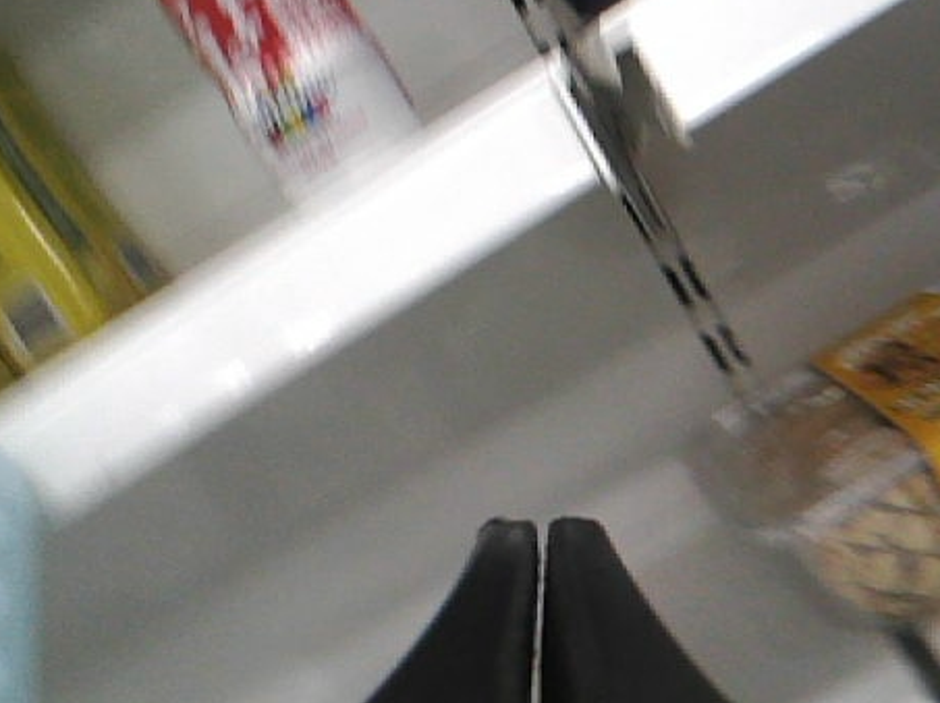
**Question:** Which half of the photo could you skip when looking for the coke near column 264, row 19, left or right?
a) right
b) left
**Answer:** a

**Question:** Which image direction, left or right, takes a centred tool toward the coke near column 264, row 19?
a) right
b) left
**Answer:** b

